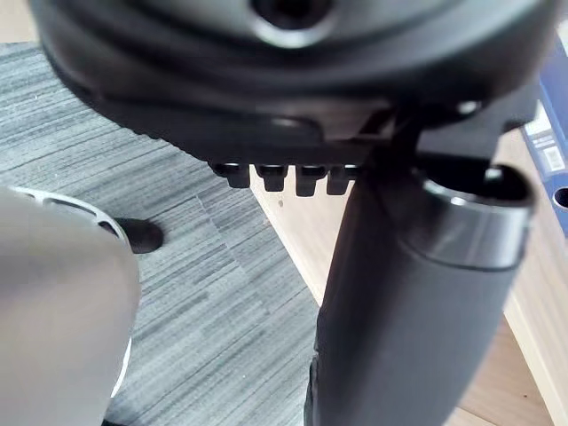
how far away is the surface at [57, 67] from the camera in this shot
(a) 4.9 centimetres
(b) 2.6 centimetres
a
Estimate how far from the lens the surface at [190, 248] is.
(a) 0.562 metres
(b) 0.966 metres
a
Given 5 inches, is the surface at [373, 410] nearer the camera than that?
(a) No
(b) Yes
b
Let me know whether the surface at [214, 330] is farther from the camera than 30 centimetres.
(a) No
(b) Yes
b
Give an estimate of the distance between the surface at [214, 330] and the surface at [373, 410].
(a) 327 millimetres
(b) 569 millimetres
b
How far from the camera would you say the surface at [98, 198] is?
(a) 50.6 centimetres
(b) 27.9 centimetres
a
